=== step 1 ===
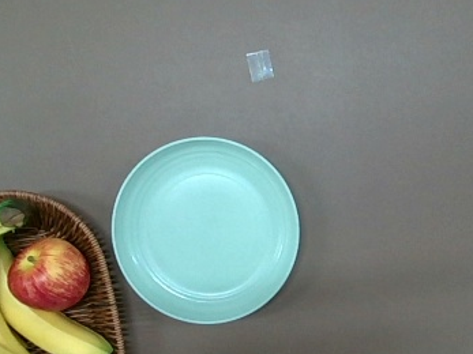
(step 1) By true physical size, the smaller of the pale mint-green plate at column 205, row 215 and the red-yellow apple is the red-yellow apple.
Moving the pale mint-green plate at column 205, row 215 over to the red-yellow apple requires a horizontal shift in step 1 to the left.
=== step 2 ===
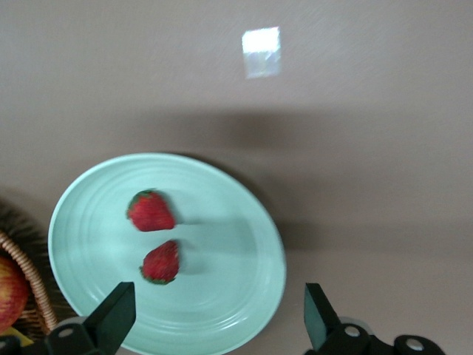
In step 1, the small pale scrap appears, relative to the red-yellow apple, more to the right.
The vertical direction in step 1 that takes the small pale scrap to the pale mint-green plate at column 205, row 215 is down.
